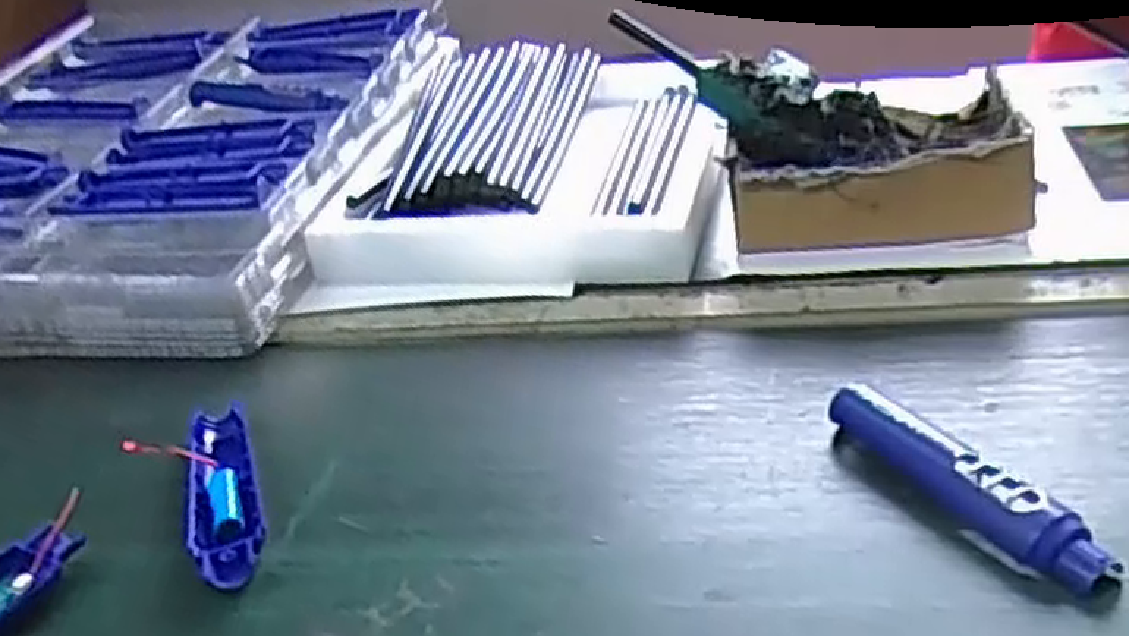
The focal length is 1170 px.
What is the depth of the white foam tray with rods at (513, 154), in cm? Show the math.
Edge pixels: (308, 228), (703, 239)
True span ≈ 33.7 cm
Apparent span = sqrt((703 - 308)^2 + (239 - 228)^2) = 395 px
Depth = focal length * true span / apparent span = 1170 * 33.7 / 395 = 99.8 cm
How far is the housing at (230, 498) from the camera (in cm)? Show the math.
Edge pixels: (233, 404), (232, 591)
True span ≈ 10.6 cm
Apparent span = sqrt((233 - 232)^2 + (591 - 404)^2) = 187 px
Depth = focal length * true span / apparent span = 1170 * 10.6 / 187 = 66.3 cm
